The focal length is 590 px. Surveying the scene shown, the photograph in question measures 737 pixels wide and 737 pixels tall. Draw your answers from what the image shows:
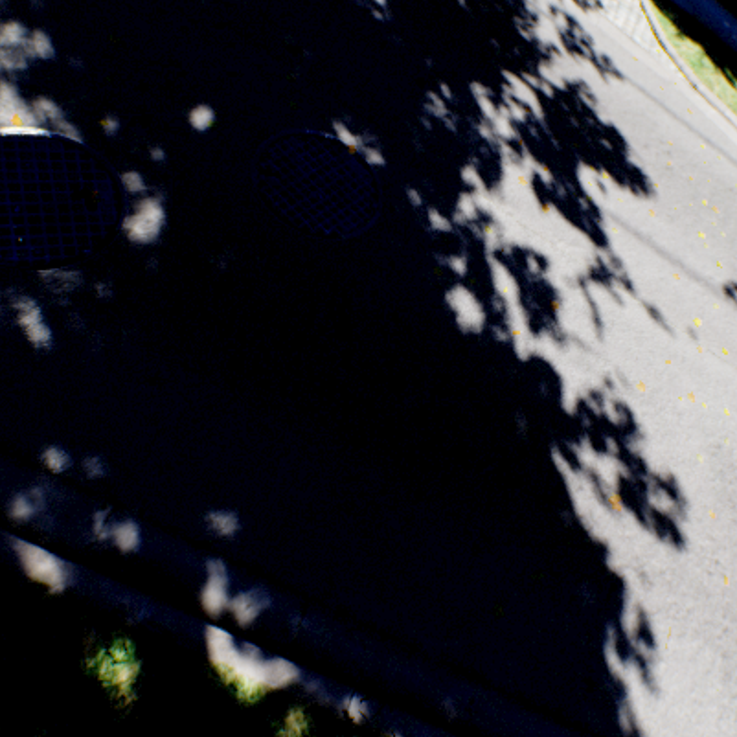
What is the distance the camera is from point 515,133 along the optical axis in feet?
20.9

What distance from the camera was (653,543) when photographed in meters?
5.09

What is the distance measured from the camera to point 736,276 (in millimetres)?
6911

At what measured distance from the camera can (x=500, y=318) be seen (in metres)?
5.38

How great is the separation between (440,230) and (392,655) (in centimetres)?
356

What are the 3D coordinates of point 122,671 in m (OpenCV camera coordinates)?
(-1.29, 1.62, 3.53)

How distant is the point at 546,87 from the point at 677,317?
3.27 metres

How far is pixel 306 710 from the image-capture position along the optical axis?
371 cm

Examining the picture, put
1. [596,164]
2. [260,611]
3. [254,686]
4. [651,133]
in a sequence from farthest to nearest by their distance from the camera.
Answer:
[651,133] → [596,164] → [260,611] → [254,686]

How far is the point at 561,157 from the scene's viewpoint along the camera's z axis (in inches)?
256

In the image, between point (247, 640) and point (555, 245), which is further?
point (555, 245)

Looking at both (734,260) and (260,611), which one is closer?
(260,611)

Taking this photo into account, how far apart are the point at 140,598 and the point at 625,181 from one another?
654cm

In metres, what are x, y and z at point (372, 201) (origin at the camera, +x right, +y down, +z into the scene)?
(0.06, -1.56, 5.35)

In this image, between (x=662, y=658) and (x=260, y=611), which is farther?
(x=662, y=658)

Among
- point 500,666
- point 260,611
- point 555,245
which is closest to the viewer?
point 260,611

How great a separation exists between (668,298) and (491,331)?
8.31 ft

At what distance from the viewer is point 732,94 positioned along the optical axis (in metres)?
8.43

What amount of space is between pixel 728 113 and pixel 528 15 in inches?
143

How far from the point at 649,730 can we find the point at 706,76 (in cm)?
890

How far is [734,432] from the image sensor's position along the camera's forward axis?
5.91 m

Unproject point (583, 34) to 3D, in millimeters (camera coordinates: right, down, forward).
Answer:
(3049, -4736, 7631)

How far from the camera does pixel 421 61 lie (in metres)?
6.24
